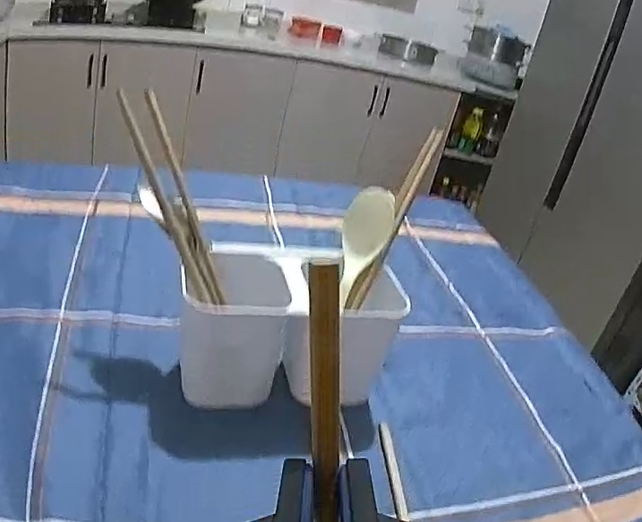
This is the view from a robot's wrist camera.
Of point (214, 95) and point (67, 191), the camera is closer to point (67, 191).
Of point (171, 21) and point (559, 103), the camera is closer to point (559, 103).
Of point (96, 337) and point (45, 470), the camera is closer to point (45, 470).
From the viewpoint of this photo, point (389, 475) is three hundred fifty-six millimetres away.
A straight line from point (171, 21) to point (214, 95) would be four hundred twenty-six millimetres long.
